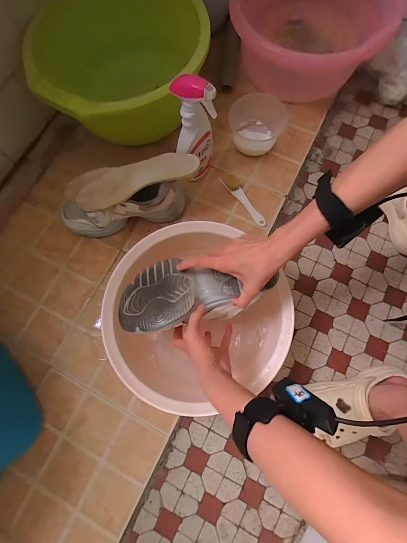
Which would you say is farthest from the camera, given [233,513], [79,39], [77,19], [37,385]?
[79,39]

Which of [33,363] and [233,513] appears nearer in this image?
[233,513]

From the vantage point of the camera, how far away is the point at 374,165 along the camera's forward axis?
11.56 inches

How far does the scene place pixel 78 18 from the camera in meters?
0.65

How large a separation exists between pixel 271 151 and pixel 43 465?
86.8 cm

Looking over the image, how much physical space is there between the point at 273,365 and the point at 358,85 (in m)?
0.82

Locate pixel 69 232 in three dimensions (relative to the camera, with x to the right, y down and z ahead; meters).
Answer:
(-0.324, -0.094, 0.655)

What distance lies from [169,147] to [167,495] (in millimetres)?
786

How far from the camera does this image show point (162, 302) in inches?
17.54

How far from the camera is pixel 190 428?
55.6 centimetres

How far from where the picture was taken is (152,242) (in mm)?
528

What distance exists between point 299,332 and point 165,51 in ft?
2.66

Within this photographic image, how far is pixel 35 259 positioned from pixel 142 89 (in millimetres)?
660

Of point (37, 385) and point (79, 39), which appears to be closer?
point (37, 385)

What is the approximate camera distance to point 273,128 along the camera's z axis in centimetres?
70.8

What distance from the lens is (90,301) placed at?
2.001ft

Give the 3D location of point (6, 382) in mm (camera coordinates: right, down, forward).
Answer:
(-403, 227, 553)

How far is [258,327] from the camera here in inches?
22.32

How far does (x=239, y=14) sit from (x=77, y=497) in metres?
0.98

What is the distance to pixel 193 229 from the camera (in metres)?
0.54

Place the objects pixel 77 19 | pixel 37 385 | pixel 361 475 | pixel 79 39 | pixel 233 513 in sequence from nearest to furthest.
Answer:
pixel 361 475
pixel 233 513
pixel 37 385
pixel 77 19
pixel 79 39

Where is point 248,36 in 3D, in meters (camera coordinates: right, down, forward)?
(0.090, -0.470, 0.541)
